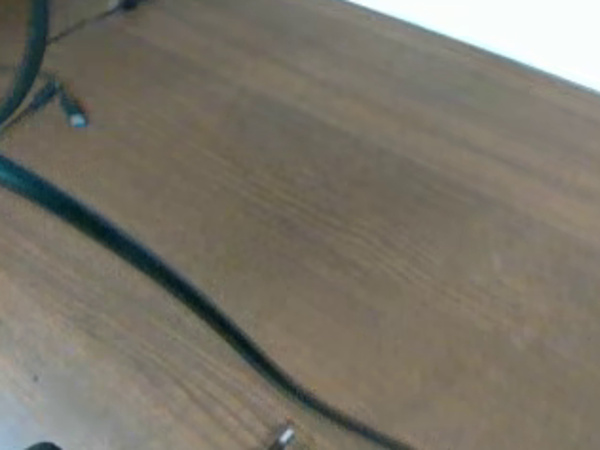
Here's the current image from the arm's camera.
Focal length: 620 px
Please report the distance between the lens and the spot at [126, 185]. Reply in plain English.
The distance between the camera and the spot at [126, 185] comes out to 58.0 cm.
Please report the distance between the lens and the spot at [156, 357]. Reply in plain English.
The distance between the camera and the spot at [156, 357] comes out to 47.8 cm.
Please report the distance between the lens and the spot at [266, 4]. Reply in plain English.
The distance between the camera and the spot at [266, 4] comes out to 68.3 cm.
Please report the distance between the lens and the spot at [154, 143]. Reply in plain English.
The distance between the camera and the spot at [154, 143] comes out to 60.2 cm.
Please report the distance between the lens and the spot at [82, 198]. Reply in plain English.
The distance between the camera and the spot at [82, 198] comes out to 58.1 cm.
